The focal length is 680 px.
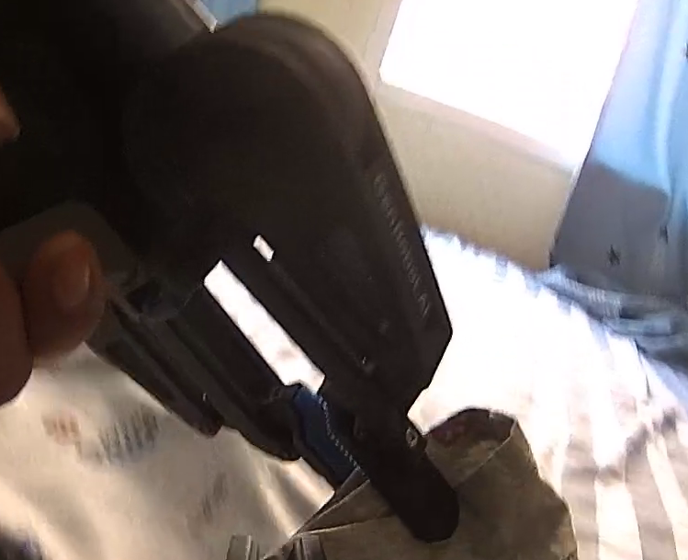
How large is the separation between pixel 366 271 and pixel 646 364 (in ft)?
2.980

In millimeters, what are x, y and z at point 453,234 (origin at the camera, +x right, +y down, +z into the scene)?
(239, -101, 1495)

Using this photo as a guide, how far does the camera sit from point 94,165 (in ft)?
0.438

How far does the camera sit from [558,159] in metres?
1.417

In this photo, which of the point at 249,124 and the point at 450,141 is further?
the point at 450,141

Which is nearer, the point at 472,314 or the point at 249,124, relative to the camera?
the point at 249,124

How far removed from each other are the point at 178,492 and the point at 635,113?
4.540 ft

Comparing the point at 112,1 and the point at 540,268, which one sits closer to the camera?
the point at 112,1

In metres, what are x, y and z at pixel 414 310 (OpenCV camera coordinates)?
(0.015, 0.006, 0.147)

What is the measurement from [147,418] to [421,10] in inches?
56.12

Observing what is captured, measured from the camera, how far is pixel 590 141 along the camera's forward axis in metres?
1.338

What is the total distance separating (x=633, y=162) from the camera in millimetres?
1383

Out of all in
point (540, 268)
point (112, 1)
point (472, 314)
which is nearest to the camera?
point (112, 1)

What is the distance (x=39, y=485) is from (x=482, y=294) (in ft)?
2.633

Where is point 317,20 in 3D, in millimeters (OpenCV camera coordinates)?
(-51, -602, 1512)

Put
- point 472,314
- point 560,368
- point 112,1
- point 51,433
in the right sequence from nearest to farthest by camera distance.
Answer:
point 112,1 → point 51,433 → point 560,368 → point 472,314

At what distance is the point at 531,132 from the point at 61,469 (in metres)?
1.361

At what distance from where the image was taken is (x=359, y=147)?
5.06 inches

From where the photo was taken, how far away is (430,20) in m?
1.506

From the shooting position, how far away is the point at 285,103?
0.411ft

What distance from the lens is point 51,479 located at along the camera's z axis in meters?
0.235

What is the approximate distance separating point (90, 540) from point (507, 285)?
3.293 feet

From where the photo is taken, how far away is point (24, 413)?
26.9 cm
